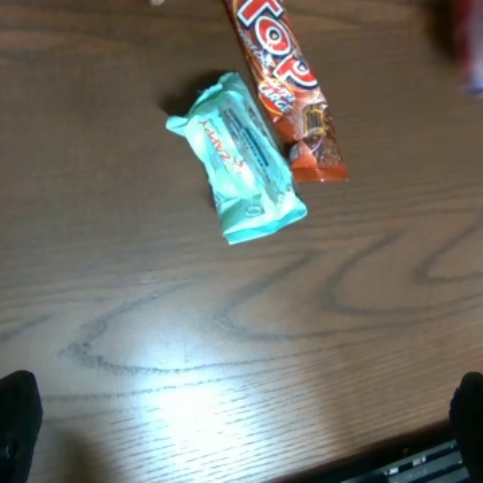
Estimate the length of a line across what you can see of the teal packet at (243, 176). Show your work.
Physical size ≈ 11.2 cm
Edge pixels: (200, 95), (273, 233)
Size in the image = √((273 - 200)² + (233 - 95)²) = 156 px
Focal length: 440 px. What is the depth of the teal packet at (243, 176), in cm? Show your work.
Distance = focal length × physical size / size in the image = 440 × 11.2 / 156 = 31.6 cm
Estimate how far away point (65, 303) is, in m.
0.330
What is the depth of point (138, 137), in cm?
33.0
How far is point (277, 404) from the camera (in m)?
0.386
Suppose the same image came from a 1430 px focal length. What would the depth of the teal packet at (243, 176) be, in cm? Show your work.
Distance = focal length × physical size / size in the image = 1430 × 11.2 / 156 = 102.7 cm
